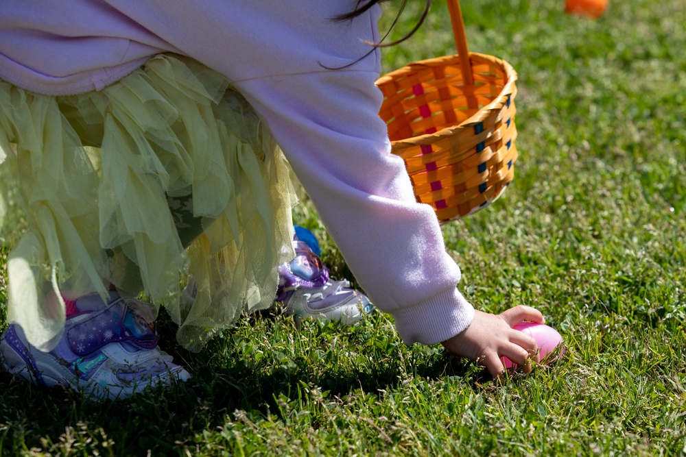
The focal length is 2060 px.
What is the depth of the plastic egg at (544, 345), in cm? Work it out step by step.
Opposite edges: (500, 359), (562, 337)
Physical span across the view ≈ 6.1 cm
Span in the image = √((562 - 500)² + (359 - 337)²) = 66 px
Depth = focal length × physical span / span in the image = 2060 × 6.1 / 66 = 190.4 cm
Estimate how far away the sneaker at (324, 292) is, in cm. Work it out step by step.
Opposite edges: (292, 242), (371, 311)
Physical span across the view ≈ 10.2 cm
Span in the image = √((371 - 292)² + (311 - 242)²) = 105 px
Depth = focal length × physical span / span in the image = 2060 × 10.2 / 105 = 200.1 cm
